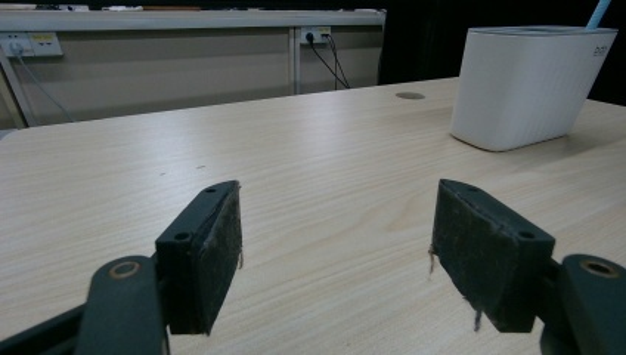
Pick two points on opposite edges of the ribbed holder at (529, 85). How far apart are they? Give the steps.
True size ≈ 14.6 cm
Opposite edges: (458, 88), (591, 88)
Size in pixels = 591 - 458 = 133 px
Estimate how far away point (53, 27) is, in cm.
111.1
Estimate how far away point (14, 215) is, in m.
0.219
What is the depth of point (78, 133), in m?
0.353
